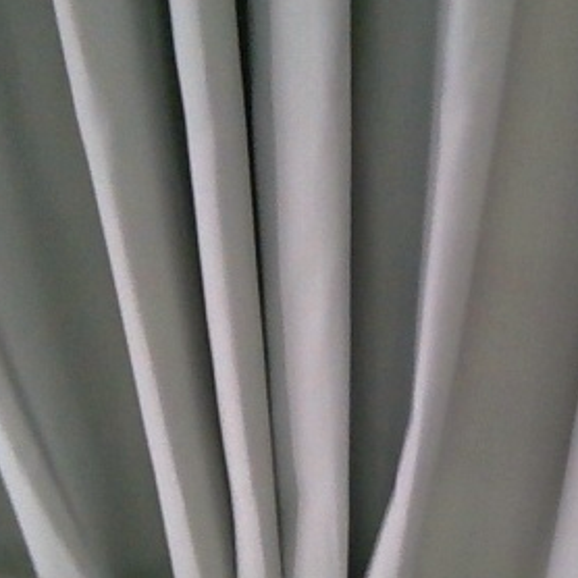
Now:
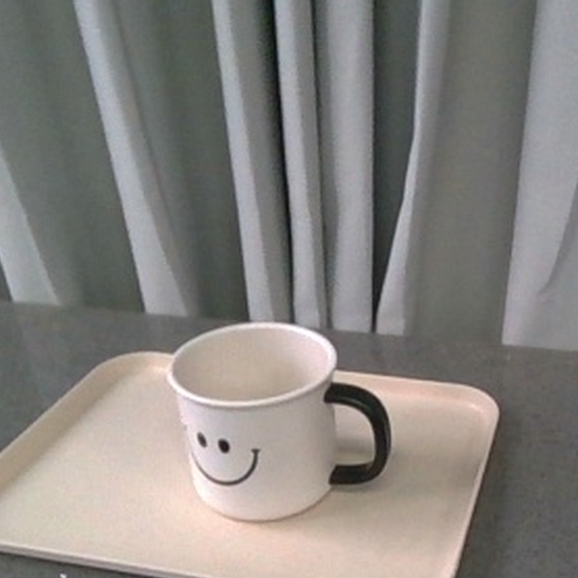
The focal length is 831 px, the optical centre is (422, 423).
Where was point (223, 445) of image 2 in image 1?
out of view
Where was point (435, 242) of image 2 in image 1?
[440, 544]
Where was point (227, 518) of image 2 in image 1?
out of view
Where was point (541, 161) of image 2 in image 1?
out of view
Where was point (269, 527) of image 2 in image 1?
out of view
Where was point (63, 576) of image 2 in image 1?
out of view
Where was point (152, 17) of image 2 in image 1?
[26, 222]
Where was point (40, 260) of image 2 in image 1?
out of view
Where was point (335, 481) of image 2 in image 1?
out of view
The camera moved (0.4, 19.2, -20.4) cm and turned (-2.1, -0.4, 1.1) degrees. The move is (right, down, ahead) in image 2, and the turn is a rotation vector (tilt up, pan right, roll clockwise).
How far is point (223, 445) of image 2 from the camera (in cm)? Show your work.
Same point in image 1: out of view, so can't triangulate
Estimated depth ≈ 45.2 cm
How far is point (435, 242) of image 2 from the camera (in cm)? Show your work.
Same point in image 1: (440, 544)
Lens distortion: small
Corrected for the turn = (440, 544) rotated by (2.1, 0.4, -1.1) degrees = (448, 513)
Parallax in y = 513 - 242 = 271 px
Pixels from centre = 513 - 423 = 90 px
Depth = (focal length * move down - pixels from centre * move ahead) / parallax = (831 * 19.2 - 90 * (-20.4)) / 271 = (15955.2 - (-1836)) / 271 = 17791.2 / 271 = 65.7 cm
